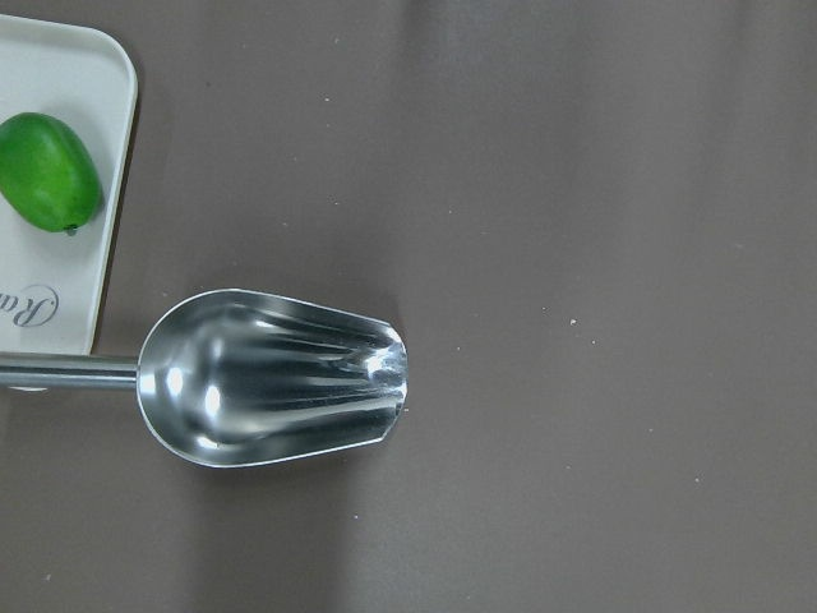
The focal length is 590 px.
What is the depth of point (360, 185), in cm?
36.2
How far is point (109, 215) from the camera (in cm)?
35.7
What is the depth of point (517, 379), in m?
0.36
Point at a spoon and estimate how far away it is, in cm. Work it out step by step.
Pixel: (245, 377)
Edge pixels: (203, 294), (203, 464)
Span in the image = 464 − 294 = 170 px
Physical span ≈ 9.5 cm
Distance from the camera = focal length × physical span / span in the image = 590 × 9.5 / 170 = 33.0 cm
